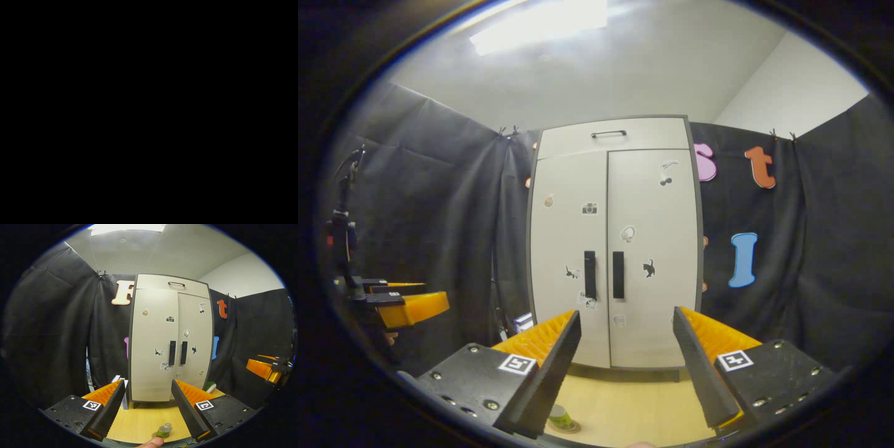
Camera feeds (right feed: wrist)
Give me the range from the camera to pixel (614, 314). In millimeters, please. 515 mm
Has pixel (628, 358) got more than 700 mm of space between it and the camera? no
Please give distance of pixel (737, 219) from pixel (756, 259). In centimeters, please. 27 cm
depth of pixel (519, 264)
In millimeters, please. 942 mm
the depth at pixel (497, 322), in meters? 0.89 m
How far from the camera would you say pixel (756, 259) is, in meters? 0.76 m
